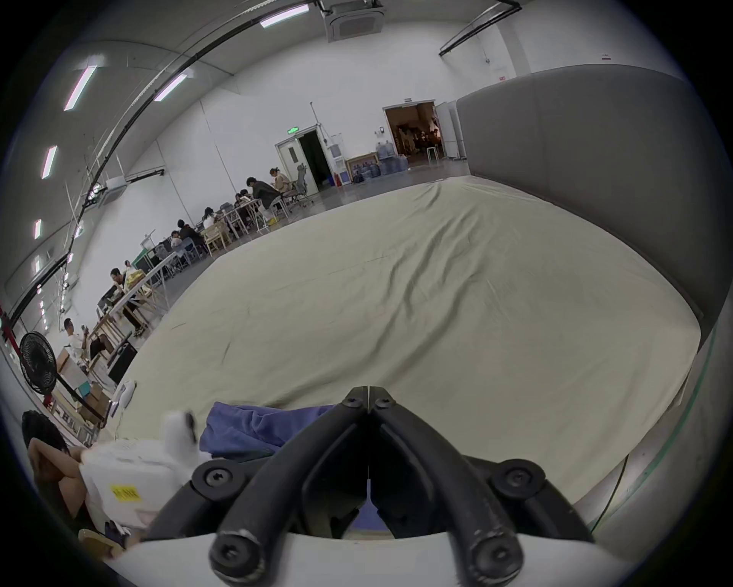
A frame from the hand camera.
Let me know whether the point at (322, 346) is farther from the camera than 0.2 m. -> Yes
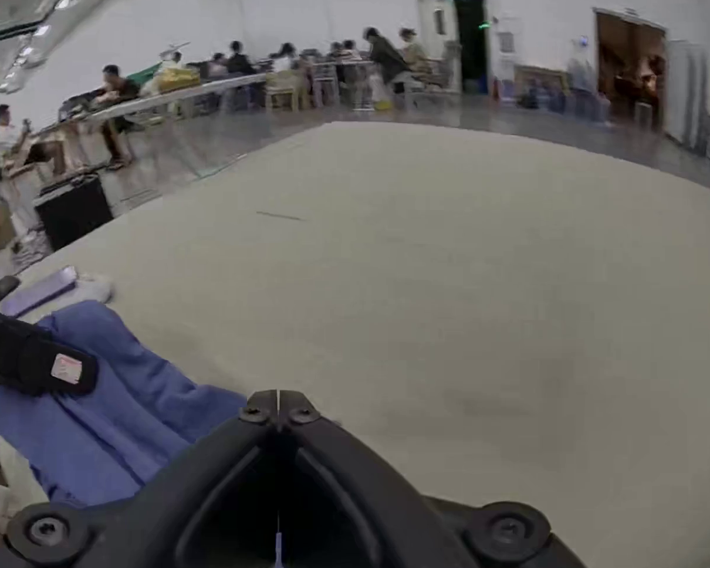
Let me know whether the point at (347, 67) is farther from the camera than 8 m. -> No
